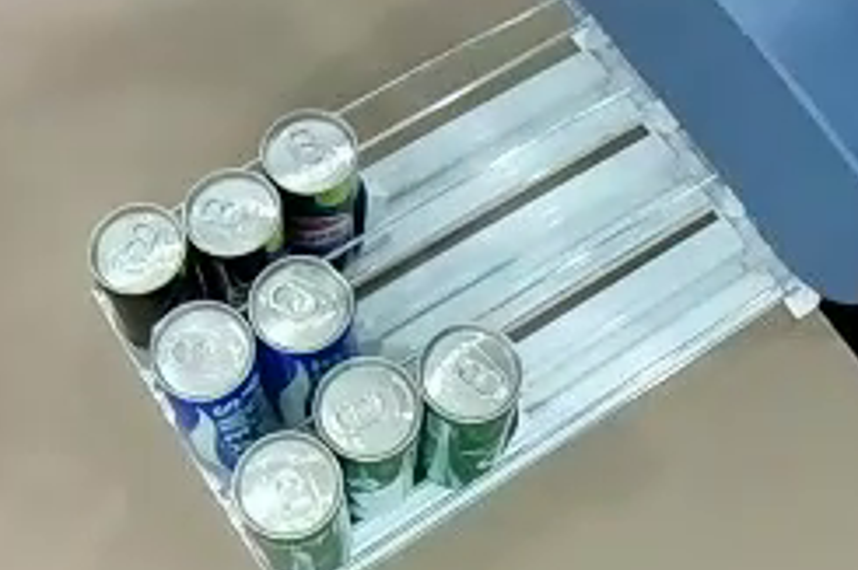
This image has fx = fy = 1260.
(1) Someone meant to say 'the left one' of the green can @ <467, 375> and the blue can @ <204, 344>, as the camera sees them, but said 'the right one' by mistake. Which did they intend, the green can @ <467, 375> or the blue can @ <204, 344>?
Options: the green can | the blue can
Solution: the blue can
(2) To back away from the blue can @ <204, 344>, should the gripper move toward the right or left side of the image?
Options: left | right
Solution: right
